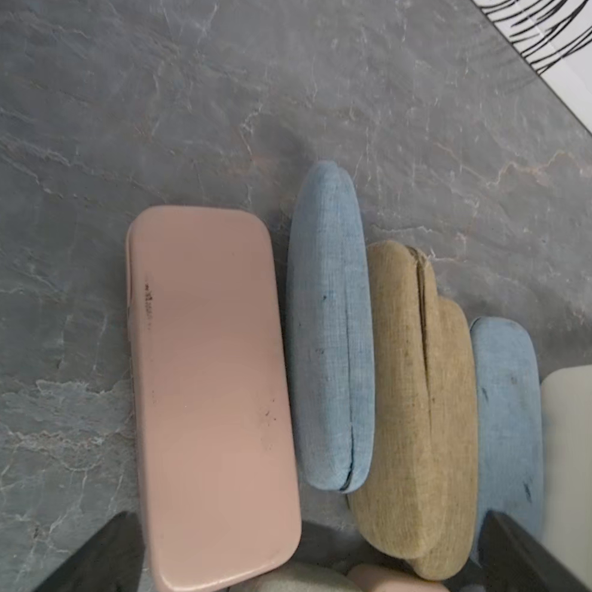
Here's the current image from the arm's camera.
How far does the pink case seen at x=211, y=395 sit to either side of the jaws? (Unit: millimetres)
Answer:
left 46 mm
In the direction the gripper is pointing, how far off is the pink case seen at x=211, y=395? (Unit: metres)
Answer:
approx. 0.08 m
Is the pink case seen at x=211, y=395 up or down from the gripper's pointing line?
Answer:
down
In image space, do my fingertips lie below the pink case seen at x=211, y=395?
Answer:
yes
